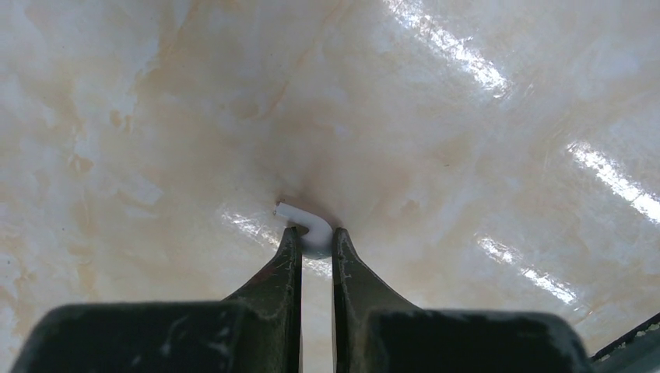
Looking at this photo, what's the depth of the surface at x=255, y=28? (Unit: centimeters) 11.6
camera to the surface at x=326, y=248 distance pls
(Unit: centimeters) 14.8
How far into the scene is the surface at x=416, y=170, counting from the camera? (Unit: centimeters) 13.9
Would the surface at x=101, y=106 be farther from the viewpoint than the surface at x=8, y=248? Nope
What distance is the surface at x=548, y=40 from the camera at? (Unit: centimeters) 11.6
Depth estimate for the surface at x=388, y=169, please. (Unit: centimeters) 13.9
